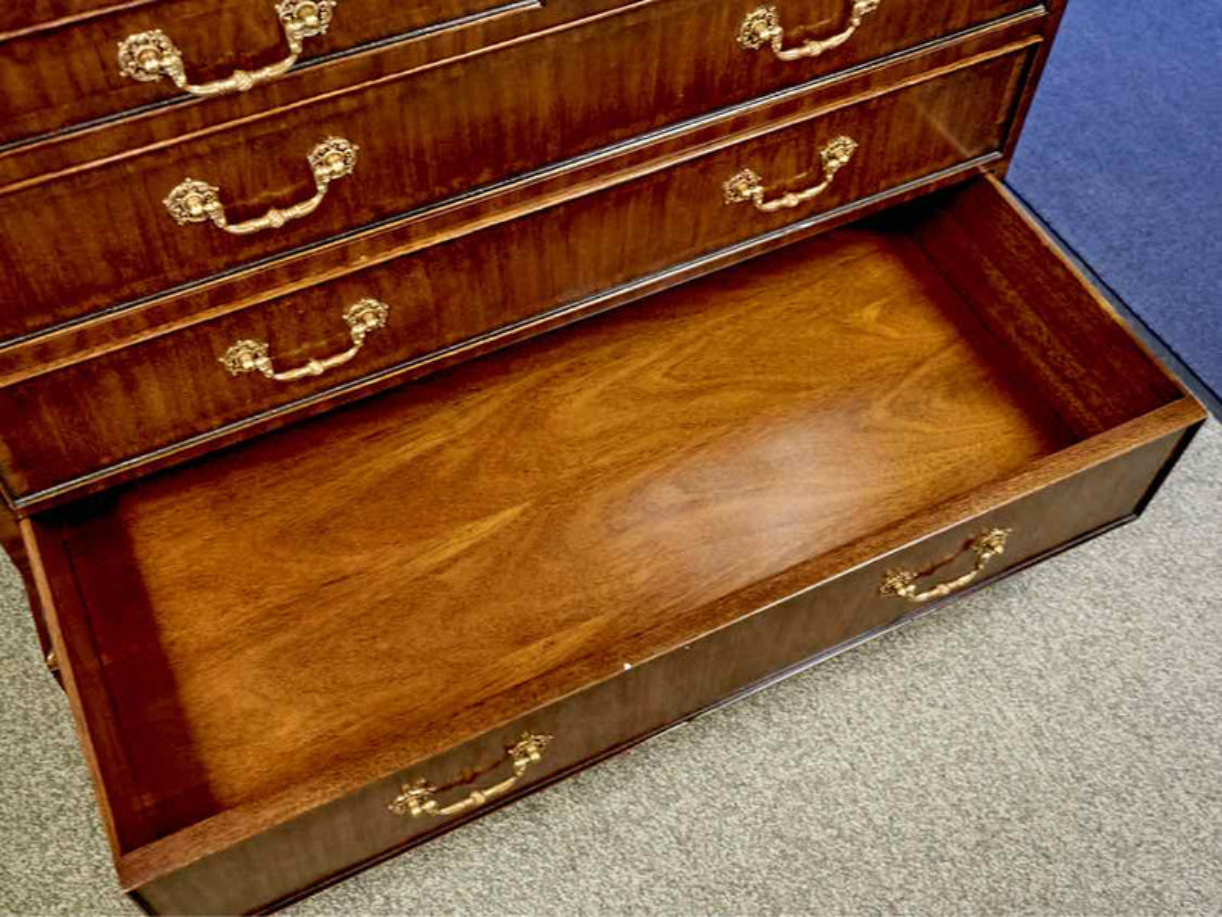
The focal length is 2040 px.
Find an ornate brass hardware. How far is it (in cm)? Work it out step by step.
Pixel: (211, 207)
Edges: (174, 219), (355, 165)
Size in pixels = √((355 − 174)² + (219 − 165)²) = 189 px
Physical size ≈ 12.0 cm
Depth = focal length × physical size ÷ size in pixels = 2040 × 12.0 ÷ 189 = 129.5 cm
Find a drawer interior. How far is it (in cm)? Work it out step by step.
Pixel: (559, 509)
Edges: (83, 702), (1091, 298)
Size in pixels = √((1091 − 83)² + (702 − 298)²) = 1086 px
Physical size ≈ 80.3 cm
Depth = focal length × physical size ÷ size in pixels = 2040 × 80.3 ÷ 1086 = 150.8 cm
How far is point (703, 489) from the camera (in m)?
1.527
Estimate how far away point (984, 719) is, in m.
1.581
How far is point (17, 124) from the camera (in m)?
1.197
